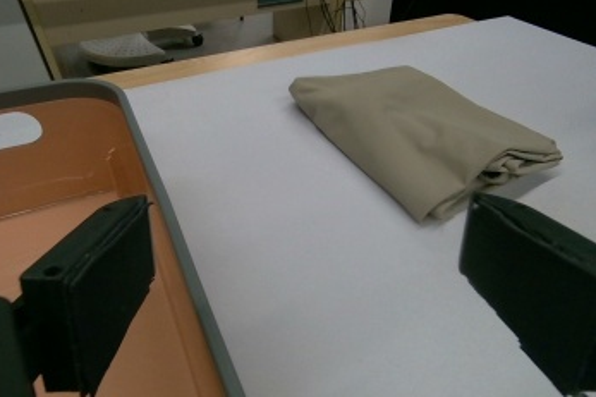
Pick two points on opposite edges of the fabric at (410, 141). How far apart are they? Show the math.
Real size ≈ 19.4 cm
Opposite edges: (295, 81), (492, 184)
Apparent size = √((492 - 295)² + (184 - 81)²) = 222 px
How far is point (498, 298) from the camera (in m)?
0.08
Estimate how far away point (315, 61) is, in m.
0.47
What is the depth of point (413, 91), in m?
0.34
